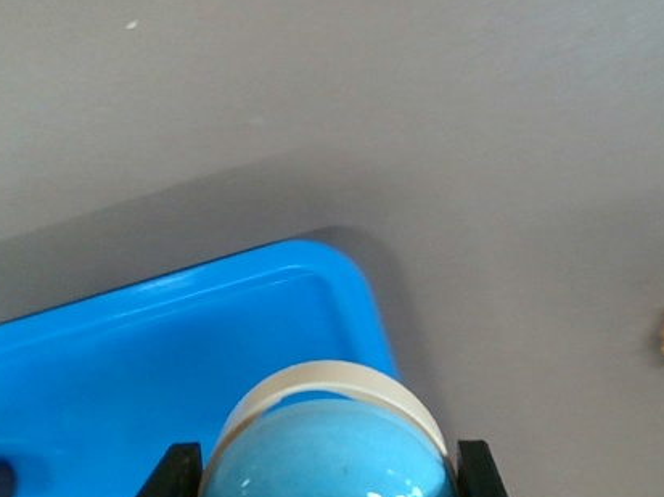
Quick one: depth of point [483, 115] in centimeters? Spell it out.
thirty-one centimetres

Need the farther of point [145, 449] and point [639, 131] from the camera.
point [145, 449]

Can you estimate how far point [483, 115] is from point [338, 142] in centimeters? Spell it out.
eight centimetres

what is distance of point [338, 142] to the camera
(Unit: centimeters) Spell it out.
thirty-three centimetres

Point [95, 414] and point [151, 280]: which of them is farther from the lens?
point [95, 414]

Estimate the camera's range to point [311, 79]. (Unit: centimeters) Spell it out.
thirty-two centimetres

